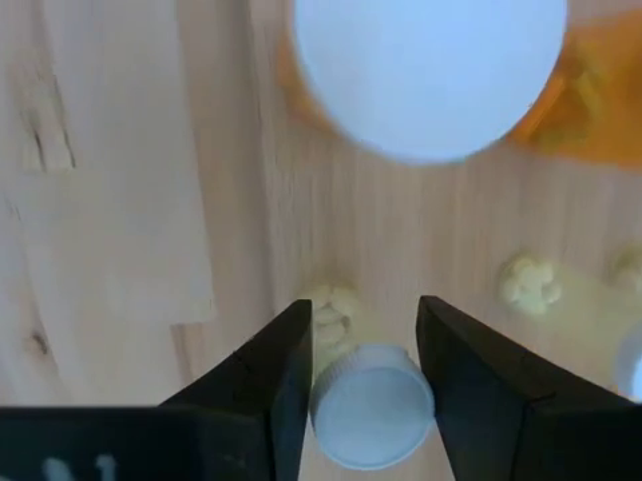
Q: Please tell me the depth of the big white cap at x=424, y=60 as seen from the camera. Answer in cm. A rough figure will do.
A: 7 cm
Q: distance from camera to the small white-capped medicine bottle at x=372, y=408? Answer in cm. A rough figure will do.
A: 9 cm
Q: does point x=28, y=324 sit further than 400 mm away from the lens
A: nope
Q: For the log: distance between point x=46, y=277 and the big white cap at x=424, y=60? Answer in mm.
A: 170 mm
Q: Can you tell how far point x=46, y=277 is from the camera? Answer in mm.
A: 173 mm
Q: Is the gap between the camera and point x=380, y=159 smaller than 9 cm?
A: nope
